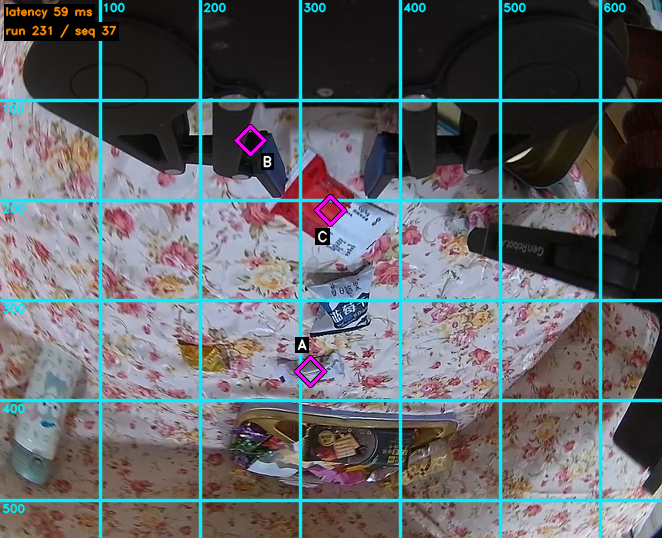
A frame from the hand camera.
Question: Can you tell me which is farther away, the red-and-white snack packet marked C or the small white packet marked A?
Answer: the small white packet

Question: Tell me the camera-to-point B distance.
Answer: roughly 9.2 cm

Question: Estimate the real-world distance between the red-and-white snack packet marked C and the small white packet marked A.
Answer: roughly 16.4 cm

